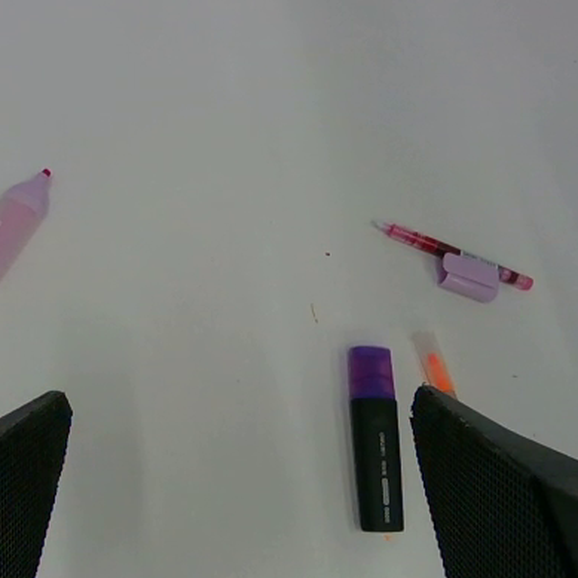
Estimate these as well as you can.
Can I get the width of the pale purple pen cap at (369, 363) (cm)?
2.6
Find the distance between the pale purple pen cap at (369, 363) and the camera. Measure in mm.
343
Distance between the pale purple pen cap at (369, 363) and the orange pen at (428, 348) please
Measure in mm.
56
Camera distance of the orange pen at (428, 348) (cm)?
37.4
